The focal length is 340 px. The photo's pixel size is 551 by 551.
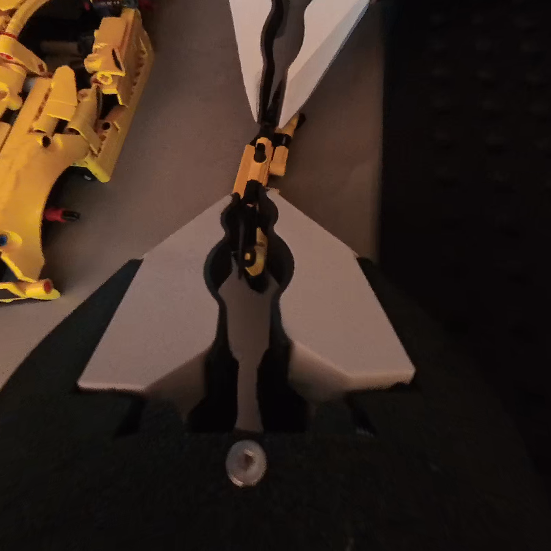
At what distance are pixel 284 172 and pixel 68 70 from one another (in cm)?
11.8

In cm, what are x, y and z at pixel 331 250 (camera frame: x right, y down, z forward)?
(1.6, -0.8, 10.0)

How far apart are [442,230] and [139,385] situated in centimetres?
14.1

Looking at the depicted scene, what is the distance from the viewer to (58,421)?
6.0 cm

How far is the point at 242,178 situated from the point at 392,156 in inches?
3.17

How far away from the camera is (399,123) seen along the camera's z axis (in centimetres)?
17.8

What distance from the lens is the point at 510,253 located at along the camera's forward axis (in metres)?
0.153

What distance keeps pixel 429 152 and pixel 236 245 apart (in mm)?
108

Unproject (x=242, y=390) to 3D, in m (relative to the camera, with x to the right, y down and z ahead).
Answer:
(-0.015, 0.049, 0.159)

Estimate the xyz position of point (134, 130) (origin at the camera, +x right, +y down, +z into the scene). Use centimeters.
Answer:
(-8.7, -8.9, 19.3)

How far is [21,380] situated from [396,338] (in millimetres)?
75

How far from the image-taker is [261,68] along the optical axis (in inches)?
5.73

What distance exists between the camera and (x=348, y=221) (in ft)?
0.587

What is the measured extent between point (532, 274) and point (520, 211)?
0.029m

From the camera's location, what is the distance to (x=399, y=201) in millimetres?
167

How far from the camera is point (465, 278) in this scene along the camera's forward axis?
0.151 metres

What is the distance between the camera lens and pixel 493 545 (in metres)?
0.050

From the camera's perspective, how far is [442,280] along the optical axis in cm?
15.1
